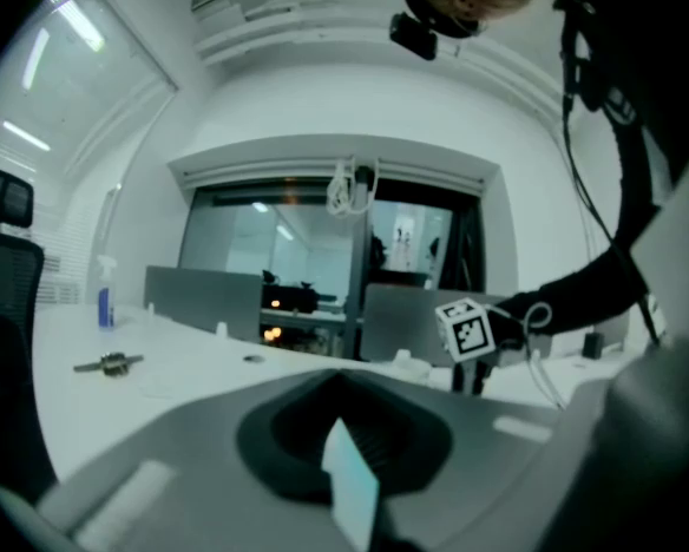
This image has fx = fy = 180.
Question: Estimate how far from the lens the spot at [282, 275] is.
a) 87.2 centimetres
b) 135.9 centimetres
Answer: b) 135.9 centimetres

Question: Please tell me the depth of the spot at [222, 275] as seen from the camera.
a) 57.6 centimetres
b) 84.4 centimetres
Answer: a) 57.6 centimetres

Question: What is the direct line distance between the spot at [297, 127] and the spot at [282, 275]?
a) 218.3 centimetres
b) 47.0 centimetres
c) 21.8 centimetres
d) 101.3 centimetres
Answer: d) 101.3 centimetres

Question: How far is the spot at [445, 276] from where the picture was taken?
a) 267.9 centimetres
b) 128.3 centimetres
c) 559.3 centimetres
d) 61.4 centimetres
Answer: b) 128.3 centimetres

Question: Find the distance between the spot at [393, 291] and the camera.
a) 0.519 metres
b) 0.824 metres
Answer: a) 0.519 metres

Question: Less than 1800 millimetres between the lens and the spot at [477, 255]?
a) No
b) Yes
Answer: b) Yes

